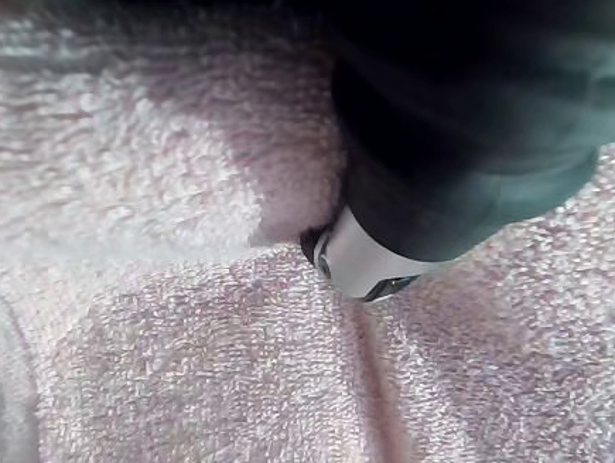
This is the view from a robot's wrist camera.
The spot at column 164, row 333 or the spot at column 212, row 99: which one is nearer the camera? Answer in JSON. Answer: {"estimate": "spot at column 212, row 99"}
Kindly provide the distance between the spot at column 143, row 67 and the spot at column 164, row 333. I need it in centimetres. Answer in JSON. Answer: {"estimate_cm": 7.3}
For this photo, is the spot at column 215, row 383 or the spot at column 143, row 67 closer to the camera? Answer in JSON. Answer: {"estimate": "spot at column 143, row 67"}
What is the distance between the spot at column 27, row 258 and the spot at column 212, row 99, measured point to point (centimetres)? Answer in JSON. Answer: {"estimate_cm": 7.4}
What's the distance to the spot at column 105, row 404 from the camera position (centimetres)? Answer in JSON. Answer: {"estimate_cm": 13.3}
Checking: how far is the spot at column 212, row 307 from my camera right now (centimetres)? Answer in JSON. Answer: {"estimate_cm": 12.8}
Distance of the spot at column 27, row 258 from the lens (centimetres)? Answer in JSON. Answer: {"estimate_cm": 12.9}
